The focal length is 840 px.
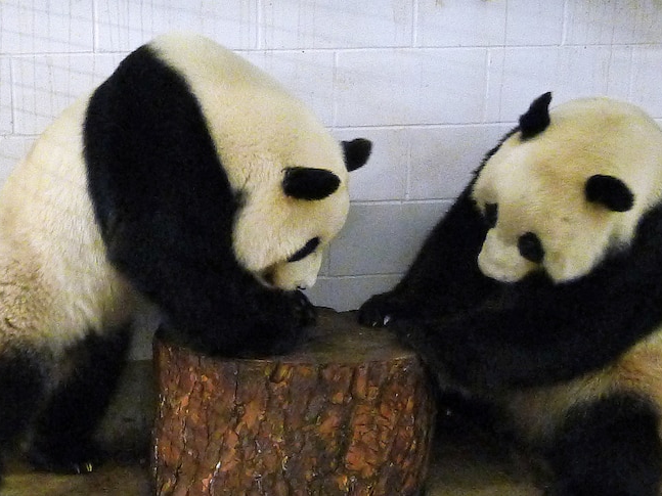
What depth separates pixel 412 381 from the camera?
110 inches

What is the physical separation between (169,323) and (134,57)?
86 centimetres

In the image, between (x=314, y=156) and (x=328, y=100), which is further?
(x=328, y=100)

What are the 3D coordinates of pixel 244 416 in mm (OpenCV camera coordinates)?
(-282, 547, 2718)

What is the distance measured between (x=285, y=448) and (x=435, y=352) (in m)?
0.59

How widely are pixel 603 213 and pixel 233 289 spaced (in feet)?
3.87

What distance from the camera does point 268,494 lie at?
2791 millimetres

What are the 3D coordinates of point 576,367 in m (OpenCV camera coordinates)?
(0.84, 0.41, 2.90)

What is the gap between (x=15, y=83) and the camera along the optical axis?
3.23m

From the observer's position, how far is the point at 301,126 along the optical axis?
106 inches

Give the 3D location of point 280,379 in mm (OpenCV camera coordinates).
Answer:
(-159, 419, 2669)

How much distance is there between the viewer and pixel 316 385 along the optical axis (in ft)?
8.76

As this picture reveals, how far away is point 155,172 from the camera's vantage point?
2.54 meters

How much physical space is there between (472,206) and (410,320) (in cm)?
54

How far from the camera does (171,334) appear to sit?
9.49 feet

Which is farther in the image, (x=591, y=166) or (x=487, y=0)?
(x=487, y=0)

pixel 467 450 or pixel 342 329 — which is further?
pixel 467 450

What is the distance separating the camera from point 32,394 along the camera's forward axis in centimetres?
286

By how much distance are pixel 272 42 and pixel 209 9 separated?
0.91 ft

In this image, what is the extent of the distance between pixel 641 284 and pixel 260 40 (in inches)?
66.9

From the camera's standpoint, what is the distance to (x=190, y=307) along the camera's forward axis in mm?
2629
